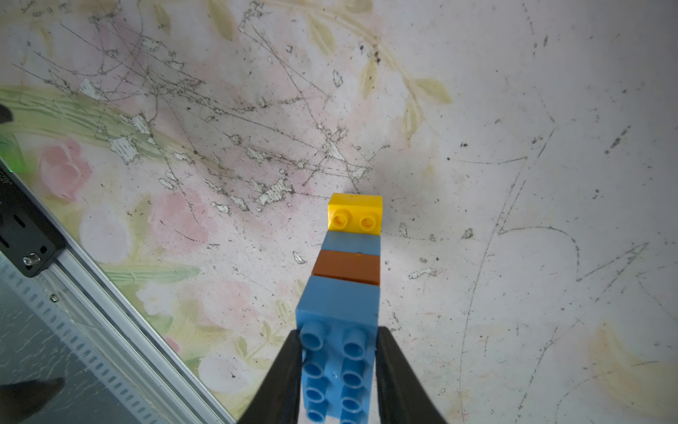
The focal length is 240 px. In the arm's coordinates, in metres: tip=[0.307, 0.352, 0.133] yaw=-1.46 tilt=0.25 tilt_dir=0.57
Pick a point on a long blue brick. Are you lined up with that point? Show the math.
Long blue brick: at (338, 305)
Going straight down, the gripper lands at: (337, 344)
Error right in the image ≈ 0.001 m
Error up in the image ≈ 0.017 m
Image right, in the arm's axes = (cos(yaw), sin(yaw)) = (cos(-1.46), sin(-1.46)) = (0.111, -0.994)
Image up, in the arm's axes = (-sin(yaw), cos(yaw)) = (0.994, 0.111)
Move = error right × image right + error up × image up = 0.001 × (0.111, -0.994) + 0.017 × (0.994, 0.111) = (0.017, 0.001) m
Target = tip + move = (0.307, 0.352) + (0.017, 0.001) = (0.324, 0.353) m
Distance to move = √(0.017² + 0.001²) = 0.017 m
Lined up (within 0.02 m)? 0.017 < 0.02, so yes
